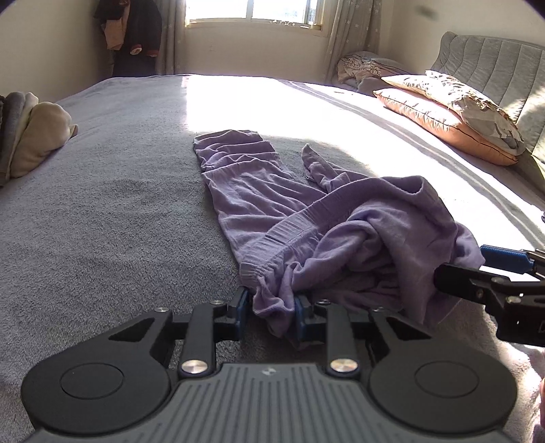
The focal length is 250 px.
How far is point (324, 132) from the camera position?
47.6 centimetres

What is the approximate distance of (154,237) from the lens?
0.197 metres

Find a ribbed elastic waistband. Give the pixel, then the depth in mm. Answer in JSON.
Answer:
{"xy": [290, 235], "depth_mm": 168}

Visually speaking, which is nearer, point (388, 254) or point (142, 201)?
point (388, 254)

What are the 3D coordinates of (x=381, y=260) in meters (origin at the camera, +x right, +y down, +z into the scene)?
(0.070, 0.018, 0.144)

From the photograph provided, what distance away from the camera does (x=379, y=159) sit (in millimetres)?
400

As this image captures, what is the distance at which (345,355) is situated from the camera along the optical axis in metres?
0.060

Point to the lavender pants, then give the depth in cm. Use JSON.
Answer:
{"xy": [307, 218], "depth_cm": 18.0}

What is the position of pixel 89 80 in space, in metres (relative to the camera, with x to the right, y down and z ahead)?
(-1.534, -1.291, 1.476)

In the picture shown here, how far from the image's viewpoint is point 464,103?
53.1 centimetres

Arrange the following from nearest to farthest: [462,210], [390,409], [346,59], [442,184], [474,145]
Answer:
[390,409], [462,210], [442,184], [474,145], [346,59]

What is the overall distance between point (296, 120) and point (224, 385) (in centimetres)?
55.6

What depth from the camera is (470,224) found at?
27.2 centimetres

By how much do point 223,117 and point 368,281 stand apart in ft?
1.536

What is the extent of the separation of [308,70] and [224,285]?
246.7cm

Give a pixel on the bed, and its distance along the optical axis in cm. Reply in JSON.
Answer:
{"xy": [102, 211], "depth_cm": 21.3}

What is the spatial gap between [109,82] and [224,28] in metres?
1.353

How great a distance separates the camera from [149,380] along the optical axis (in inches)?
1.88

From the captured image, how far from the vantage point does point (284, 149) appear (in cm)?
37.2

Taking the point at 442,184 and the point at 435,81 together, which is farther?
the point at 435,81
